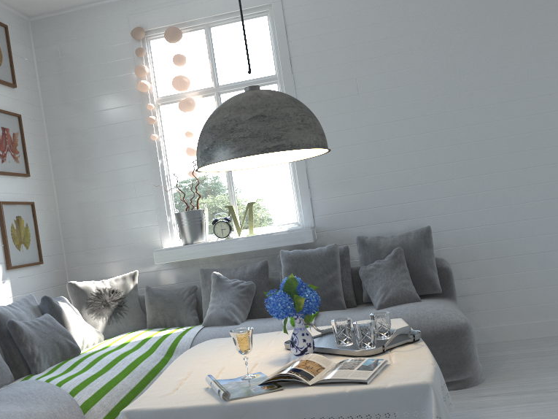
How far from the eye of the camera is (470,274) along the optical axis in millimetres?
5797

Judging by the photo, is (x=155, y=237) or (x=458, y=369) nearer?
(x=458, y=369)

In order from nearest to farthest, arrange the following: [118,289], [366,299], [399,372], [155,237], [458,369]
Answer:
[399,372] → [458,369] → [366,299] → [118,289] → [155,237]

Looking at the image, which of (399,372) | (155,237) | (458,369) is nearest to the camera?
(399,372)

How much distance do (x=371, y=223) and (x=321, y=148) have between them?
3314 millimetres

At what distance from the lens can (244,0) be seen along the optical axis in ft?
19.9

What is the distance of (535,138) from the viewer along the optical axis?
225 inches

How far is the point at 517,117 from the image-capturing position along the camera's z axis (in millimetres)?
5743

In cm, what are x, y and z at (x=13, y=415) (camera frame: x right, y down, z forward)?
(-134, 104, 317)

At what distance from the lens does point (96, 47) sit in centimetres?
629

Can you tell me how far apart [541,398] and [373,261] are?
177 centimetres

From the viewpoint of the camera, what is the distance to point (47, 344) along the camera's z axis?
4.42 meters

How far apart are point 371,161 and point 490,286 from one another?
1.52 metres

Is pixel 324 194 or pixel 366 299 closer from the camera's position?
pixel 366 299

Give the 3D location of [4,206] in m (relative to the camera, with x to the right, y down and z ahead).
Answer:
(-2.33, -0.03, 5.40)

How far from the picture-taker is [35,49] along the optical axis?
21.0 ft

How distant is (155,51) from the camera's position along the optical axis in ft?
20.6

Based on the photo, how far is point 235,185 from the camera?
617 cm

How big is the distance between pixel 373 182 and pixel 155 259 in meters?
2.11

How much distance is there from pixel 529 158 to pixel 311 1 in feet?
7.83

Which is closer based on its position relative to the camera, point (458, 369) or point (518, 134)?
point (458, 369)

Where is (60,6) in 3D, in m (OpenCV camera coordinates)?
(-2.11, -1.96, 6.21)

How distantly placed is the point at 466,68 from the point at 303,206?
1.87 meters
